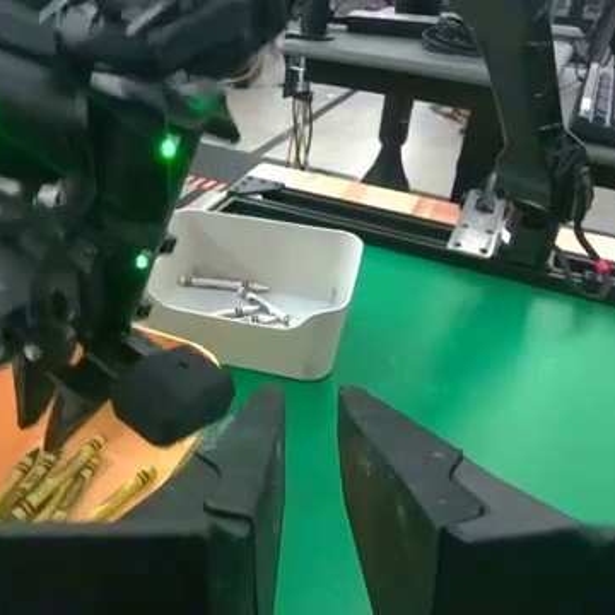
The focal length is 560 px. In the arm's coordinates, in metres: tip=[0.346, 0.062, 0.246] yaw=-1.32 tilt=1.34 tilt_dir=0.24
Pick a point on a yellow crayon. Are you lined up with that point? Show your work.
Yellow crayon: at (115, 497)
Spot straight below the gripper: below the image
Offset right in the image: about -0.097 m
Offset up in the image: about 0.162 m
Image right, in the arm's axes = (cos(yaw), sin(yaw)) = (cos(-1.32), sin(-1.32)) = (0.248, -0.969)
Image up, in the arm's axes = (-sin(yaw), cos(yaw)) = (0.969, 0.248)
Move = offset right * image right + offset up * image up = -0.097 * (0.248, -0.969) + 0.162 * (0.969, 0.248) = (0.133, 0.134) m
New position = tip + move = (0.346, 0.062) + (0.133, 0.134) = (0.479, 0.196) m
Distance to move = sqrt(0.133^2 + 0.134^2) = 0.189 m
Lined up (within 0.02 m)? 0.189 >= 0.02, so no
